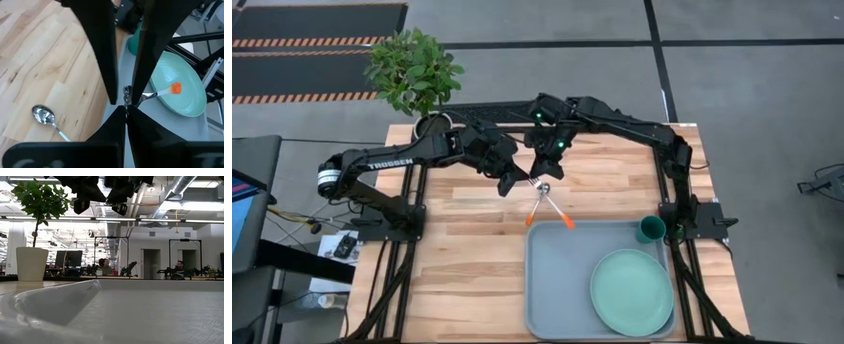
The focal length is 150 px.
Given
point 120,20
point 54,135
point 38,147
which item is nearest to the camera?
point 38,147

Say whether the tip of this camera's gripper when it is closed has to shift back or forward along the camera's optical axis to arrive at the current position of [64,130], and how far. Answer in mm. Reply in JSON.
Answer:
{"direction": "forward", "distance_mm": 211}

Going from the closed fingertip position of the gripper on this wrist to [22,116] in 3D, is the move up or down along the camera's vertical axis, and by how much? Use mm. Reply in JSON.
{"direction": "down", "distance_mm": 44}

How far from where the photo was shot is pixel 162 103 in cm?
47.8

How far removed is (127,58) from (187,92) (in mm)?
253

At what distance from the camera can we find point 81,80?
1.293 ft

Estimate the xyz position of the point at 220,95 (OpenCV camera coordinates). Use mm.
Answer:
(543, 60, 747)

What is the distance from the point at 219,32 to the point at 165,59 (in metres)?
0.202

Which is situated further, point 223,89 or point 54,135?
point 223,89

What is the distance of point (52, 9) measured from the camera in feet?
1.523

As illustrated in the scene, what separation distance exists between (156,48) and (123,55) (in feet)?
1.388

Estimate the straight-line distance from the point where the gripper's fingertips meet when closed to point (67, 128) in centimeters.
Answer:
25.2

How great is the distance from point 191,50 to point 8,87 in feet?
2.432

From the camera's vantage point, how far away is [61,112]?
33.4 centimetres

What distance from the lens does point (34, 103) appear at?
0.318 m

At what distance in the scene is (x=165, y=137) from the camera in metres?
0.061

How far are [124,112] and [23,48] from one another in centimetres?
36.8

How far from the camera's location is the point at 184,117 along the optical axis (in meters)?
0.494

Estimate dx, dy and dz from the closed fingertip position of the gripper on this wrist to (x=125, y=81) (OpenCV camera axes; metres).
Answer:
(0.031, -0.026, 0.346)

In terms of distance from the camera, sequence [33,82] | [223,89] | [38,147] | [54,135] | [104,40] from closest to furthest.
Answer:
[38,147]
[104,40]
[54,135]
[33,82]
[223,89]

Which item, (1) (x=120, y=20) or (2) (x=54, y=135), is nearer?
(2) (x=54, y=135)

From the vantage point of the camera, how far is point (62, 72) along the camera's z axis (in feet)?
1.251

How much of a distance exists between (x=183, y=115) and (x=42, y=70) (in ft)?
1.370

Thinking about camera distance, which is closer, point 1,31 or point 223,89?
point 1,31

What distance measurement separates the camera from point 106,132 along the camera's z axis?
66mm

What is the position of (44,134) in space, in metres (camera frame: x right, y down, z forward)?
(-0.135, 0.102, 0.300)

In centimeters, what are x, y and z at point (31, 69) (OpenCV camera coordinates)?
(-18.7, -3.3, 34.9)
